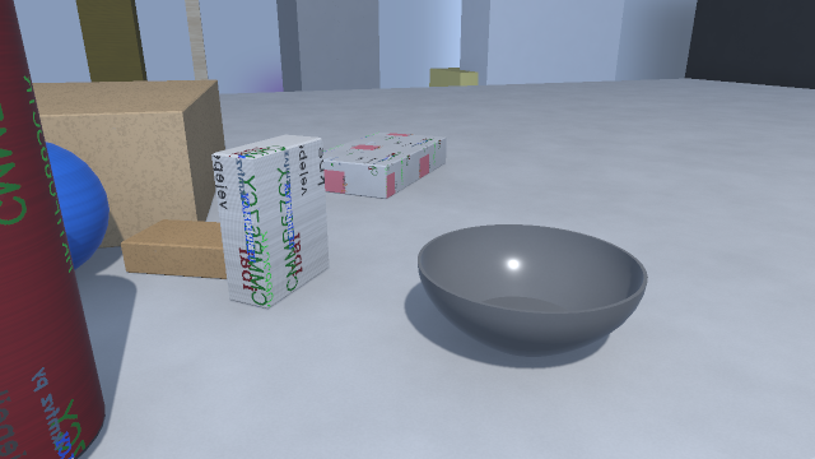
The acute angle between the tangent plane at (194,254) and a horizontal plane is 89°.
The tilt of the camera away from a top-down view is 70°.
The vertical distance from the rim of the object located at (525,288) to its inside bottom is 2.6 centimeters.
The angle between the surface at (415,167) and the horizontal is 90°.
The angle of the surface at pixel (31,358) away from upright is 0°.
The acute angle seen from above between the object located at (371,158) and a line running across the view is 67°.
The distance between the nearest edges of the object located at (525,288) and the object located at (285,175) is 6.0 centimeters.
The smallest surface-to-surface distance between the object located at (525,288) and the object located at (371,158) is 15.0 centimeters.
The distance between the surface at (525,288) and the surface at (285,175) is 11.3 centimeters.
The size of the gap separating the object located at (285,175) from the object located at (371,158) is 12.1 centimeters.
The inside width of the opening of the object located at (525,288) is 8.1 centimeters.
